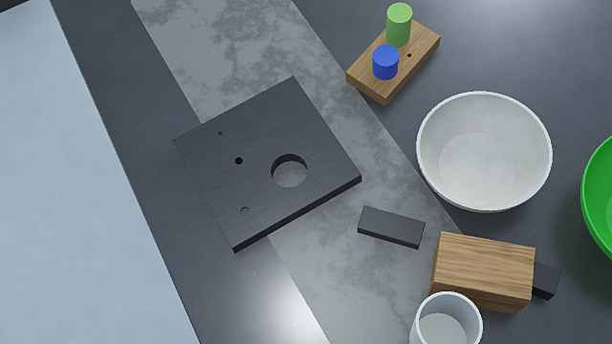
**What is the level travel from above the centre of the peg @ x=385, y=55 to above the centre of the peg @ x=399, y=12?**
About 54 mm.

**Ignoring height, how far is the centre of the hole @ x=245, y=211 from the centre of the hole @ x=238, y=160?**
About 68 mm.

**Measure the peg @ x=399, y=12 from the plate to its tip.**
About 52 mm.

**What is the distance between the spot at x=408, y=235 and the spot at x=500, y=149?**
About 168 mm.

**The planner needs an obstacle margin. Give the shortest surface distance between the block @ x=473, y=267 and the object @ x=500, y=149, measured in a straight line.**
About 39 mm.

